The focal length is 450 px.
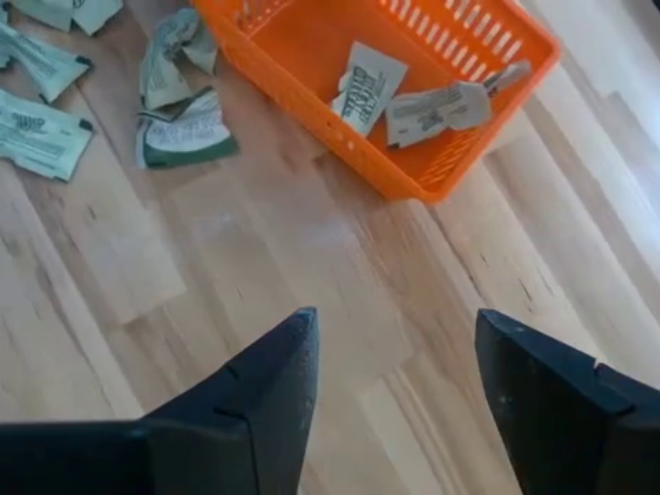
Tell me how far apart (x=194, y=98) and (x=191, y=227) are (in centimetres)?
7.0

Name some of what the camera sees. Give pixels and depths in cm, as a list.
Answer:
- bin (296, 55): 25.5 cm

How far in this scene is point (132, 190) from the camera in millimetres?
232

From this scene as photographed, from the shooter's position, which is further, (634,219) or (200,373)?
(634,219)

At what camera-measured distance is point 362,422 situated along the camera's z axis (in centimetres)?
22.2

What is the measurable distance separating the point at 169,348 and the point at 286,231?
80 millimetres

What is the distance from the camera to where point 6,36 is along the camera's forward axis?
22.8 cm

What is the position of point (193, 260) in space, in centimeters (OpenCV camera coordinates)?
(-6.8, 0.7, 22.8)

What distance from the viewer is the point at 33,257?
0.722 feet

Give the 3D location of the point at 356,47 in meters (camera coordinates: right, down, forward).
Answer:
(0.016, -0.114, 0.254)

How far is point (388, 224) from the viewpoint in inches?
9.59

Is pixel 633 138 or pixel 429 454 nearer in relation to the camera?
pixel 429 454

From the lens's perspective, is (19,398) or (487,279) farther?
(487,279)

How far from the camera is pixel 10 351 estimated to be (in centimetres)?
21.1

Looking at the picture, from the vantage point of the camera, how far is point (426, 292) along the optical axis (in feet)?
0.783

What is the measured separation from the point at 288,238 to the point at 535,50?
15.8 cm

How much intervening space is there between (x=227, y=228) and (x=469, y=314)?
136 millimetres

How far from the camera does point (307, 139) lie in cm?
24.8
